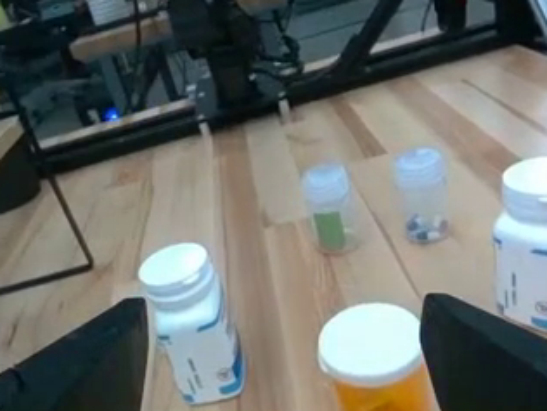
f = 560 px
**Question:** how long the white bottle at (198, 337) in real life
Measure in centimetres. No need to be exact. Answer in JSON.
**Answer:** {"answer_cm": 9}

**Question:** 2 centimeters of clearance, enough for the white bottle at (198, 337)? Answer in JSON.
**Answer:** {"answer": false}

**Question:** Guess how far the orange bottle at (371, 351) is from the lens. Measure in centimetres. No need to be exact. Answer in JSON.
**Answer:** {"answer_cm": 23}

